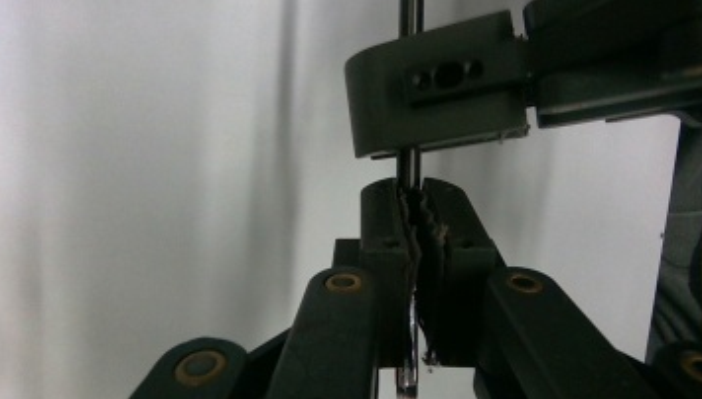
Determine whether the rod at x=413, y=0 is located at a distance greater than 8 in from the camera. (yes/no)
no
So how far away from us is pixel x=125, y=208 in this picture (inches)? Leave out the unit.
7.5
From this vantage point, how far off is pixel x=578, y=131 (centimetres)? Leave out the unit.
20.1
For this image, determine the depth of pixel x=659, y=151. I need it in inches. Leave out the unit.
8.1
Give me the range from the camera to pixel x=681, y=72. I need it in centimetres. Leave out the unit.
5.6
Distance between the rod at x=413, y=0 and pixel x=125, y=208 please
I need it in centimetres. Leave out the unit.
16.0
